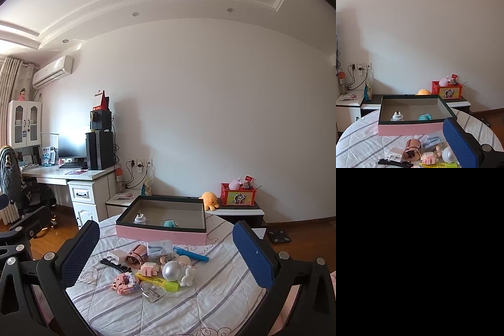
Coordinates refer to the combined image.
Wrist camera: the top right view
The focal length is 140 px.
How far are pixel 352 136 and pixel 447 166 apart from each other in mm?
318

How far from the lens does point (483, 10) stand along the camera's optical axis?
5.487 ft

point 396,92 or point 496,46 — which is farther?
point 496,46

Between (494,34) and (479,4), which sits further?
(494,34)

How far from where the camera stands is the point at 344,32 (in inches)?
54.06

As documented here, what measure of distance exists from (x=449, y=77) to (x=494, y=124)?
101.8cm

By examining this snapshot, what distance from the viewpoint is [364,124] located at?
0.490 metres

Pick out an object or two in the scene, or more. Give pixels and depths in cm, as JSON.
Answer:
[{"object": "pink open box", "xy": [409, 129], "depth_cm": 45.8}, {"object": "black hair clip", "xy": [395, 163], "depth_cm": 32.4}]

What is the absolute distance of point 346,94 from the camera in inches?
55.06

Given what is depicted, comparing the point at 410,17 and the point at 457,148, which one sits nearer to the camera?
the point at 457,148

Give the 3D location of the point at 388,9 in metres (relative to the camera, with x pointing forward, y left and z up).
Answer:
(1.423, 0.320, 0.870)

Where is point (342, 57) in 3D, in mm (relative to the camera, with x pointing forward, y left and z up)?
(1439, 905, 311)

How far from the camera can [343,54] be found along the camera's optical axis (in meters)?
1.433

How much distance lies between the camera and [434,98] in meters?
0.703

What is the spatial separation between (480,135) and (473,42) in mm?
1559

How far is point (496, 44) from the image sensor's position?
183.7 cm

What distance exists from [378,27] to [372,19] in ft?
0.399

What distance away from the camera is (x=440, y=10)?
1.555m
